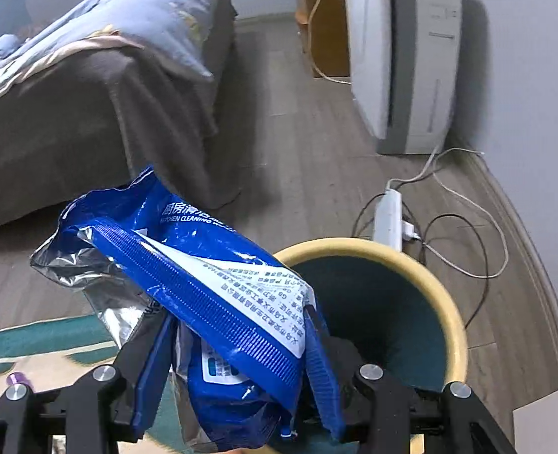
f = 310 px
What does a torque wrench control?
How tightly a fastener is turned
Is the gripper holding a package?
Yes, the gripper is holding a shiny package.
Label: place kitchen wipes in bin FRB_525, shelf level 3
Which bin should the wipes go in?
Bin FRB_525
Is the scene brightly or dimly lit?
The scene is fairly brightly lit with soft, even light.
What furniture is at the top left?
Bed
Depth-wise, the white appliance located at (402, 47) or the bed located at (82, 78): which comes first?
bed
